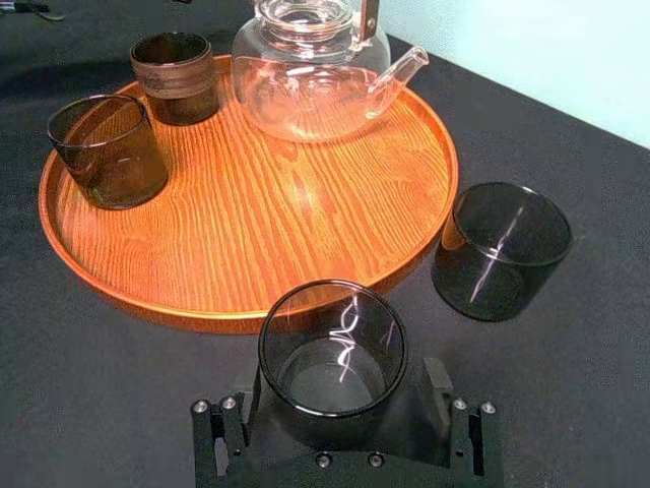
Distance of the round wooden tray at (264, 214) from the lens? 30.3 cm
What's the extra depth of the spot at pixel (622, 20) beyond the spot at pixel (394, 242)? 5.4 cm
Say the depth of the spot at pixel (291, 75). 31.4 cm
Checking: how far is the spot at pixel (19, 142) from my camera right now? 36.3 cm
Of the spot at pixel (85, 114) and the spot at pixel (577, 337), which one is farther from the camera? the spot at pixel (85, 114)
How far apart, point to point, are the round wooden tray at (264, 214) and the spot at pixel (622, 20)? 34.5 cm
